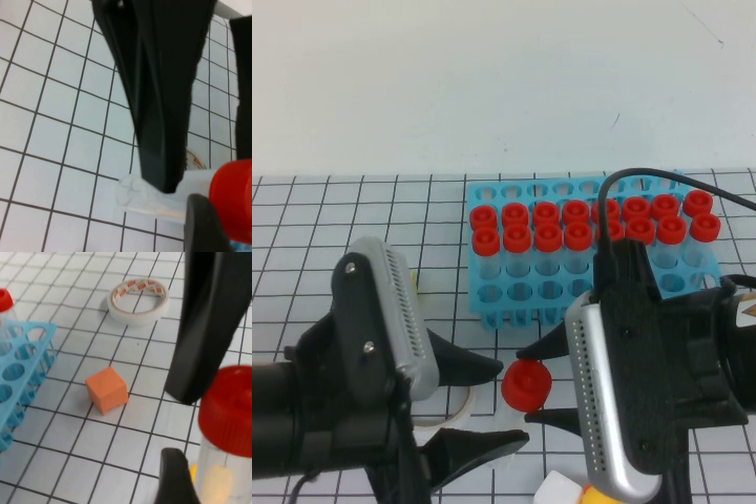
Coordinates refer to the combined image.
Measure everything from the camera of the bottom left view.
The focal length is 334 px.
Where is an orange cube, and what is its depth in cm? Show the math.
Position in the image: (106, 390)
Edge pixels: (98, 372), (116, 407)
Apparent size = sqrt((116 - 98)**2 + (407 - 372)**2) = 39 px
Actual size ~ 4.6 cm
Depth = focal length * actual size / apparent size = 334 * 4.6 / 39 = 39.4 cm
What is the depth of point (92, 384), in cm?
38.0
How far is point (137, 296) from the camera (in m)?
0.532
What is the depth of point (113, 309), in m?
0.495
